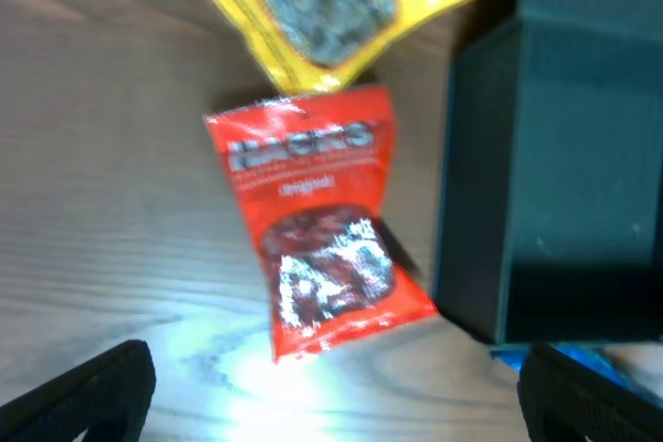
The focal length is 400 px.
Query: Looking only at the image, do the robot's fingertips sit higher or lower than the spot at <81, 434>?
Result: Higher
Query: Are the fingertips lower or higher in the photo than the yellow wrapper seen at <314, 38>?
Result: Lower
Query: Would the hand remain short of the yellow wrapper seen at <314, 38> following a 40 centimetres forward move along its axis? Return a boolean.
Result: False
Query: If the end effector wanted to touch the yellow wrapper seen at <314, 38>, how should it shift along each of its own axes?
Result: 1.1 centimetres left, 6.6 centimetres up, 19.7 centimetres forward
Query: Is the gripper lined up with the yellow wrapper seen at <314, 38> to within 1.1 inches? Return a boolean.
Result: False
